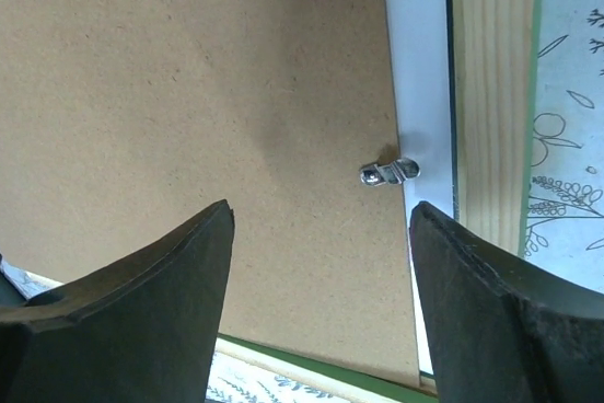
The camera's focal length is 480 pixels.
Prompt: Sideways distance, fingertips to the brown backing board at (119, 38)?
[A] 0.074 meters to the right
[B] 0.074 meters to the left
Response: B

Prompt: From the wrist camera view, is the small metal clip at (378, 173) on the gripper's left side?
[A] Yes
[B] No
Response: B

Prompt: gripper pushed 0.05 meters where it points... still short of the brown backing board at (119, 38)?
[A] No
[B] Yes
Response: B

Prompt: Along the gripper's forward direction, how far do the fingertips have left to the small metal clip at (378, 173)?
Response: 0.013 meters

